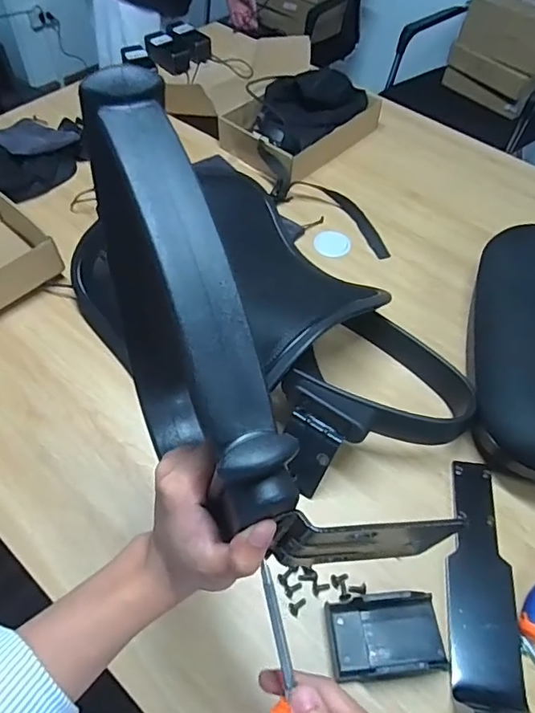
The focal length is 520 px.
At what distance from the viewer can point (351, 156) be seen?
1.134 metres

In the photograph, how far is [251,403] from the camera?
27.2 centimetres

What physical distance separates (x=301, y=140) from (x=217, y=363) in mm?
922

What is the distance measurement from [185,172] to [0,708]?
1.082 feet

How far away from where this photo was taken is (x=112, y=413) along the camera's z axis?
751mm

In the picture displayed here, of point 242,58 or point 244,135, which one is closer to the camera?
point 244,135

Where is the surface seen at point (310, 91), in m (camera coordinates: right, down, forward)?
(0.095, -0.583, 1.146)

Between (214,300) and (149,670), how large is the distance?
0.493 metres

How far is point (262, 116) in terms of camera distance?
1.128 m

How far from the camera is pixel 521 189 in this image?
3.367 ft

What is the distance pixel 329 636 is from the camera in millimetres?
584

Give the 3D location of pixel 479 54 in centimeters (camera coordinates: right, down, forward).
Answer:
(74.2, -105.6, 181.6)

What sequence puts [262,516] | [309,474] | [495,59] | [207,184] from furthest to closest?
[495,59] > [207,184] > [309,474] > [262,516]

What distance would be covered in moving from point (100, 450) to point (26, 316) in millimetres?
282

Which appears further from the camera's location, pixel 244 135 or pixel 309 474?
pixel 244 135

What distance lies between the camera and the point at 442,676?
0.571 meters

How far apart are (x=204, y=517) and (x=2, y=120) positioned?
1188 millimetres

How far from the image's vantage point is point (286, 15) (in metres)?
2.142

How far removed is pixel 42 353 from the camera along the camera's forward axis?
808 mm

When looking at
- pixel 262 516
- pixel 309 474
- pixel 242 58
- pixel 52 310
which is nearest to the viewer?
pixel 262 516

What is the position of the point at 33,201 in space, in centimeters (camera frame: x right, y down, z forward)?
(-44.0, -29.1, 97.8)

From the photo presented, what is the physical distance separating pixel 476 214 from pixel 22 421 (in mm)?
884

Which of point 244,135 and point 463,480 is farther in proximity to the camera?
point 244,135
